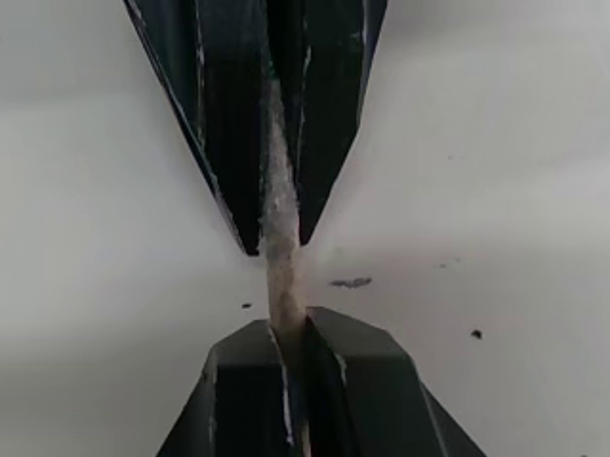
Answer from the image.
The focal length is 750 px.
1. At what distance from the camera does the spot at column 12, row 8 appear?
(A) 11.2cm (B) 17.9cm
A
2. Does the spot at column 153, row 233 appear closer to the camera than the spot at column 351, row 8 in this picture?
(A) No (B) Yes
A
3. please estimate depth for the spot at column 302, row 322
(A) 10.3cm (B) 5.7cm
A
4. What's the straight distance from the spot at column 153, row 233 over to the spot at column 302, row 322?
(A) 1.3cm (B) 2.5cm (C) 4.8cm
B
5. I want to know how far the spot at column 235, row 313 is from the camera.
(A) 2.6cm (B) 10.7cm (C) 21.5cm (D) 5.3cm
B
